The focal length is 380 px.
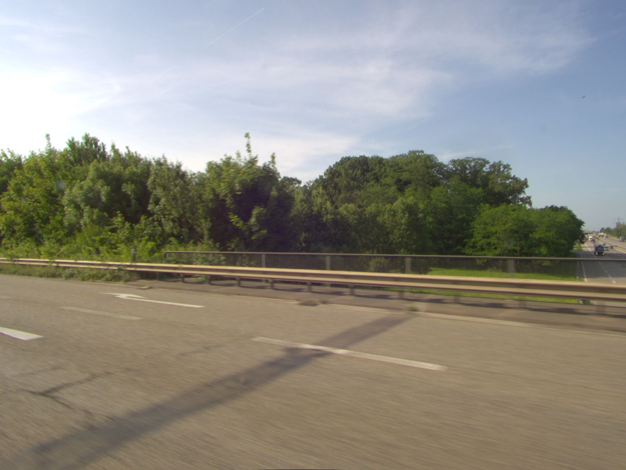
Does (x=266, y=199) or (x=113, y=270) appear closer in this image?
(x=113, y=270)

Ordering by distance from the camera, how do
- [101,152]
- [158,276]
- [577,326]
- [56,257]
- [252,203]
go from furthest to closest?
[101,152] > [56,257] > [252,203] > [158,276] > [577,326]

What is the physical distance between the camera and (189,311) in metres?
8.56

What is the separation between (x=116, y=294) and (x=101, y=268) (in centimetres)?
573

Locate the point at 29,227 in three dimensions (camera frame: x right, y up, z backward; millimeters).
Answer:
(-18020, 464, -23771)

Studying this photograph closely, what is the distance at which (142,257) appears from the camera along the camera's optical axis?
15.1 m

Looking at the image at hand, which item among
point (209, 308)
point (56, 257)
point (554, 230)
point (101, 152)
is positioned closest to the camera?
point (209, 308)

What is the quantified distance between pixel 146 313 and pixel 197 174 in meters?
15.1

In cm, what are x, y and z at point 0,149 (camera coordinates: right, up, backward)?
(-2468, 650, -2954)

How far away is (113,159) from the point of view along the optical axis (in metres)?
25.0

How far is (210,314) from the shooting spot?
8112mm

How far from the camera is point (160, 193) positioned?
709 inches

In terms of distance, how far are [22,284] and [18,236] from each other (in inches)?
523

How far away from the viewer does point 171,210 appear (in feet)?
60.9

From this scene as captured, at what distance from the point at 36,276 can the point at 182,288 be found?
9142 mm

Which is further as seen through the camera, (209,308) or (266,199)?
(266,199)

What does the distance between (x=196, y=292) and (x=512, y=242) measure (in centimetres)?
7879

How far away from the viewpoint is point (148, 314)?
815 centimetres

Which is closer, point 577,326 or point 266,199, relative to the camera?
point 577,326

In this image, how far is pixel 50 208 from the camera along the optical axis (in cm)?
2237

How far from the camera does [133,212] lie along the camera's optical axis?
20882 mm

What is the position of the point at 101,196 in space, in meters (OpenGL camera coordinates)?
(-12.73, 2.24, -22.64)

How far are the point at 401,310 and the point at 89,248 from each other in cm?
1572
